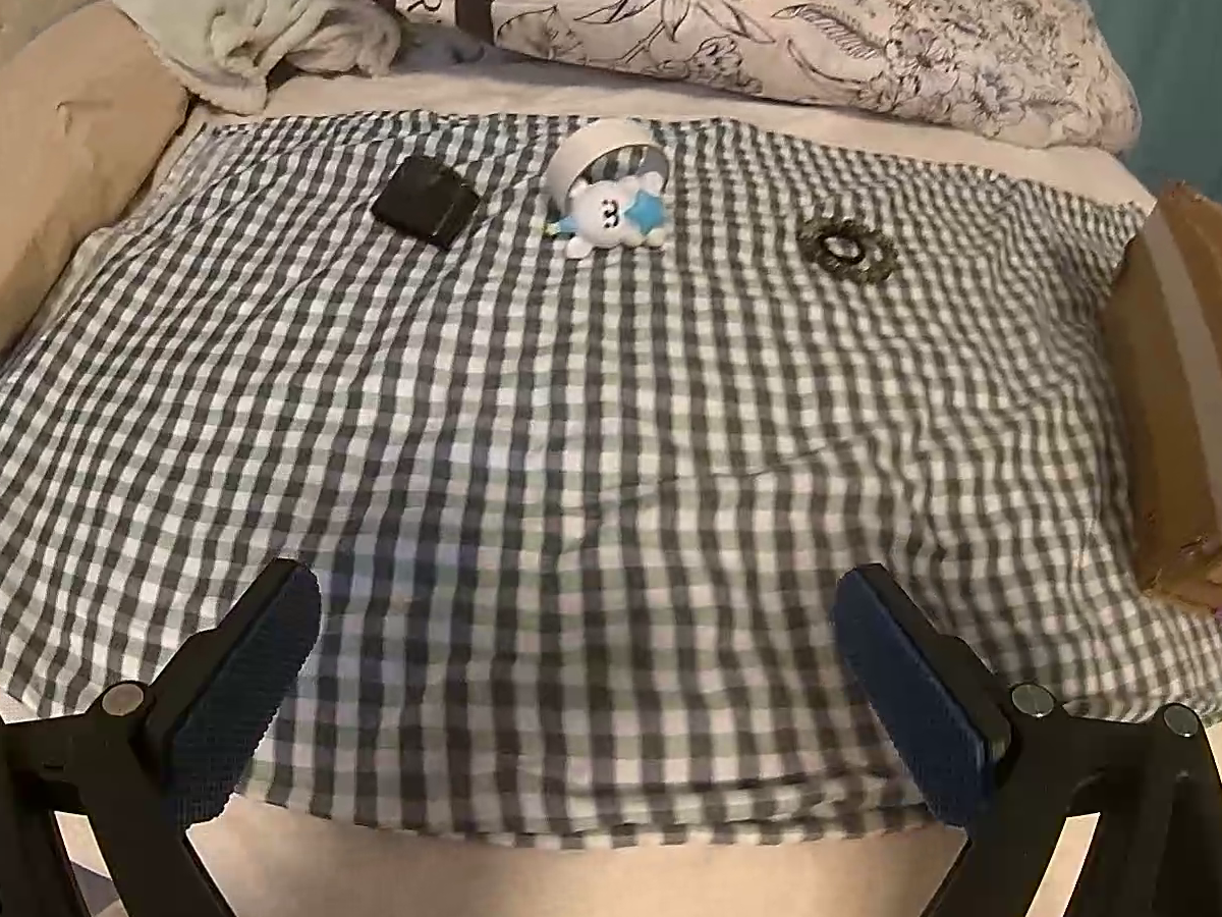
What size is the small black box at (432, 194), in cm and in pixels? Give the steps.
True size: about 5.7 cm
Edge pixels: (406, 237), (450, 167)
Apparent size = sqrt((450 - 406)^2 + (237 - 167)^2) = 83 px
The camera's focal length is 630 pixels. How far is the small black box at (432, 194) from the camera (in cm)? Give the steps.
Depth = focal length * true size / apparent size = 630 * 5.7 / 83 = 43.3 cm
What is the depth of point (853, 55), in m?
0.518
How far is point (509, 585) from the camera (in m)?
0.260
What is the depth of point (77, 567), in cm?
23.6
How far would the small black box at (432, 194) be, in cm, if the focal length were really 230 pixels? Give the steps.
Depth = focal length * true size / apparent size = 230 * 5.7 / 83 = 15.8 cm
